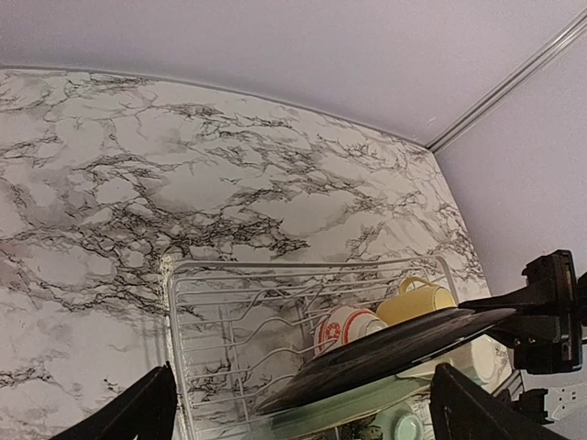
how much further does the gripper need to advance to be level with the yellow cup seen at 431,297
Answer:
Approximately 23.8 cm.
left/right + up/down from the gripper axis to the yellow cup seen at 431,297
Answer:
17.0 cm right and 15.3 cm down.
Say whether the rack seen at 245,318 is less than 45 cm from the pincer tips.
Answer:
Yes.
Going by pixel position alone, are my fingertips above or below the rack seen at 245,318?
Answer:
Below.
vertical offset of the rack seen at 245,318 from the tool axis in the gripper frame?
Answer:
17.2 cm down.
